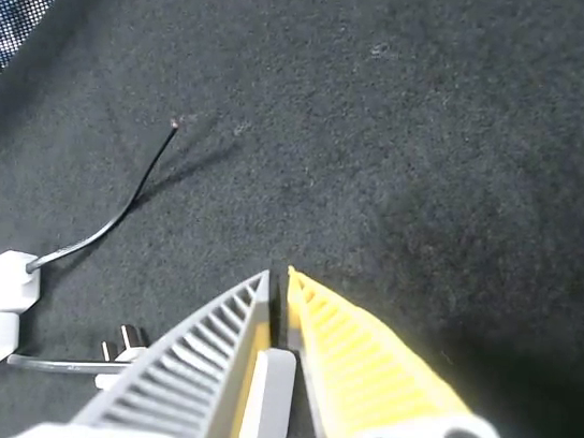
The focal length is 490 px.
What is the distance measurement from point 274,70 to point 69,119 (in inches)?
6.24

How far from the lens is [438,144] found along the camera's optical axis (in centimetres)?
15.6

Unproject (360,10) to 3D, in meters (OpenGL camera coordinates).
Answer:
(0.027, 0.081, -0.189)

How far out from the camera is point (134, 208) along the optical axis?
0.239 meters

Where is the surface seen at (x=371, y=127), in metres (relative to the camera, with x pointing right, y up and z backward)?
(0.028, 0.033, -0.172)

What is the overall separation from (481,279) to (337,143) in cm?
7.1

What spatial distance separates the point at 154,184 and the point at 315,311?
5.68 inches

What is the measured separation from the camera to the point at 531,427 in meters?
0.122

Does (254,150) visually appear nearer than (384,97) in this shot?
No

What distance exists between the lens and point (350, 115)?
0.179 m

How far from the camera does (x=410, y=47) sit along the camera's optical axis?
6.75 inches

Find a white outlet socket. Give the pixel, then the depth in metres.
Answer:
(1, 304), 0.257 metres

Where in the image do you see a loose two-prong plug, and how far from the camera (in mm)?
[128, 341], 208 mm

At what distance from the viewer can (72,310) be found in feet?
0.809

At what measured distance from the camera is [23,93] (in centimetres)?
35.2

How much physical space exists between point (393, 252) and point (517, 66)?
68mm

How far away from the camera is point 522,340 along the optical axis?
5.04 inches

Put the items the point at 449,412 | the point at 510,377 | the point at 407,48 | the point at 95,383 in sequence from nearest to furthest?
1. the point at 449,412
2. the point at 510,377
3. the point at 407,48
4. the point at 95,383

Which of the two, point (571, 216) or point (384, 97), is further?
point (384, 97)
